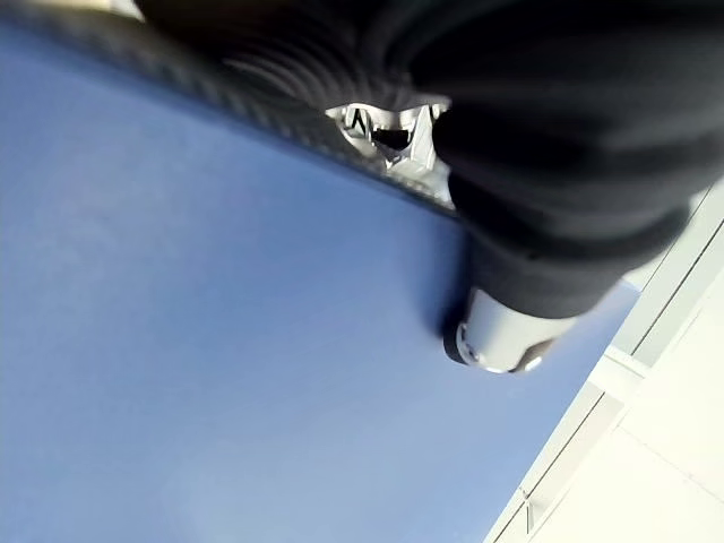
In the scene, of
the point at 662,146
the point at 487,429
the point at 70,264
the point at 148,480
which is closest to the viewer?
the point at 662,146

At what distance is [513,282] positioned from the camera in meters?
0.07

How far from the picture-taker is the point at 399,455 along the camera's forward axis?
0.461ft

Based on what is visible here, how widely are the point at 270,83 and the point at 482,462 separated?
0.596 feet

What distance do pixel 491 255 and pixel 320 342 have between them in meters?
0.06

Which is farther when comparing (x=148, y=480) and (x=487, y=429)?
(x=487, y=429)

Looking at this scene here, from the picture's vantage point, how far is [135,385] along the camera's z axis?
0.284 feet

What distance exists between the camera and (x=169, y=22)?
0.09 m

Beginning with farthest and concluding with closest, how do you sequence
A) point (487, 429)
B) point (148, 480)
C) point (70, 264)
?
point (487, 429), point (148, 480), point (70, 264)

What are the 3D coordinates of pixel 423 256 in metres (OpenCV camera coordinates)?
(0.017, -0.008, 0.112)

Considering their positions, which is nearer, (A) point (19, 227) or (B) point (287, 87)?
(A) point (19, 227)

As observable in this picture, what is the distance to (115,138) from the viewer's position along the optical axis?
0.217 feet

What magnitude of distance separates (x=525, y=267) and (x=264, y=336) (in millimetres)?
71

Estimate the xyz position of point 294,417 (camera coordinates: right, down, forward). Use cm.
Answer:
(-2.5, 4.4, 11.1)

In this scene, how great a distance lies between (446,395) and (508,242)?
0.09 m

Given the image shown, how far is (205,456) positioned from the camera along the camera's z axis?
100 mm

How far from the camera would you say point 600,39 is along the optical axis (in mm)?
49

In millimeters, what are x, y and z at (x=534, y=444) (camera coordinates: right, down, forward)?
(87, 87, 185)

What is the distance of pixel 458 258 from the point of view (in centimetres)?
11.9

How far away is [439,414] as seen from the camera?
0.459ft

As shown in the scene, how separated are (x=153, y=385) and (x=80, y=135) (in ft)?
0.20

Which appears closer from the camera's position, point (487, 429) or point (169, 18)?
point (169, 18)

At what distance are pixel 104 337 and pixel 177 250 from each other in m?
0.03
